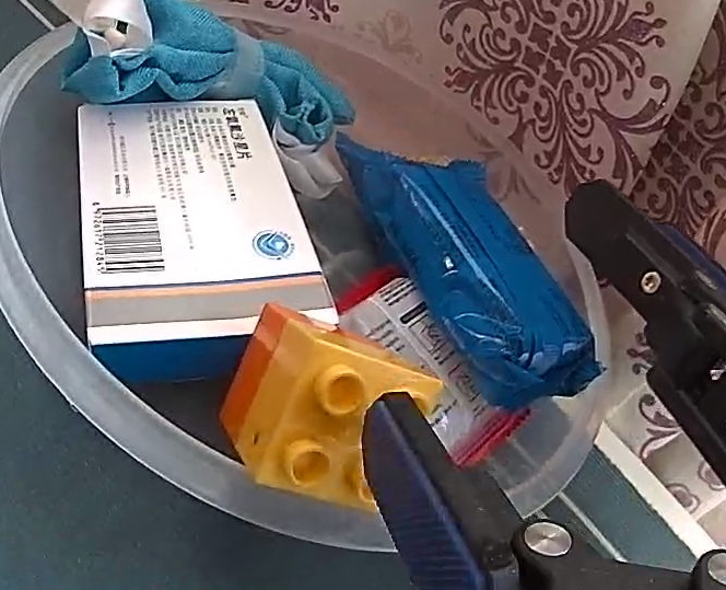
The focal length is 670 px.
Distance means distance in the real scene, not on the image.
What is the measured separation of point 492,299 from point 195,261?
8.6 centimetres

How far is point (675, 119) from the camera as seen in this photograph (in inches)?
9.88

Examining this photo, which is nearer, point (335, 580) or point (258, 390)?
point (258, 390)

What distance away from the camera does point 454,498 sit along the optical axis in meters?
0.089

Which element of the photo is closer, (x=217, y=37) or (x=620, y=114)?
(x=217, y=37)

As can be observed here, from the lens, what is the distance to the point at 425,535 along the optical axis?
0.090m

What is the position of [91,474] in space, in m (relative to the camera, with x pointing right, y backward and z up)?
(-0.065, -0.154, -0.046)

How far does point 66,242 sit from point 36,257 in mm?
18

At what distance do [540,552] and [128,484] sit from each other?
0.369 feet

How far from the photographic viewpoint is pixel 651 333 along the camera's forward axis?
14.6 cm

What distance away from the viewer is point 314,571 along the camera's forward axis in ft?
0.548

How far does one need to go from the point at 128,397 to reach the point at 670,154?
0.231 metres

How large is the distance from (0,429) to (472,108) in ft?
0.780

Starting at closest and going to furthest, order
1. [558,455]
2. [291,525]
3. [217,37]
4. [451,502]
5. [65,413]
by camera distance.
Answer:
[451,502] < [291,525] < [65,413] < [558,455] < [217,37]

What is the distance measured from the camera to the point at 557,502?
0.224 m

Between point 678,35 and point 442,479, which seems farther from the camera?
point 678,35

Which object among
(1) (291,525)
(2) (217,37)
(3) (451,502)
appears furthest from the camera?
(2) (217,37)

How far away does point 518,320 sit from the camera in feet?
0.630

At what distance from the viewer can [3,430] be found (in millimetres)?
148

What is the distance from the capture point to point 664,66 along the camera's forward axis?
212mm

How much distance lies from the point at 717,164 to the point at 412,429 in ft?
0.684

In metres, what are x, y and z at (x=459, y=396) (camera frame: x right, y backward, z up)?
(0.029, -0.193, -0.029)

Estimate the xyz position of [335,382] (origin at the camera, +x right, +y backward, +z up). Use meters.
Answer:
(-0.005, -0.131, -0.017)
